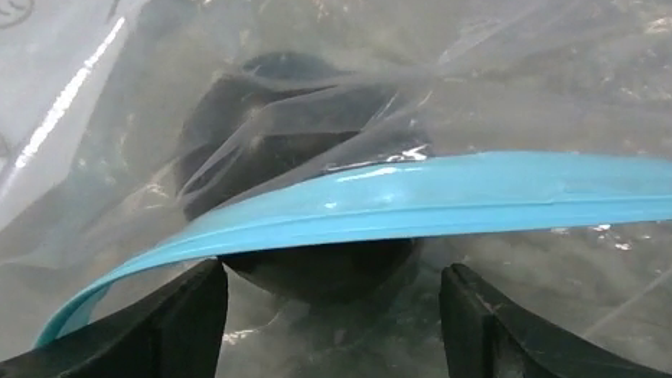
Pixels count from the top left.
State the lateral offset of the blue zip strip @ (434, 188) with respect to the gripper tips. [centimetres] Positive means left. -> -2
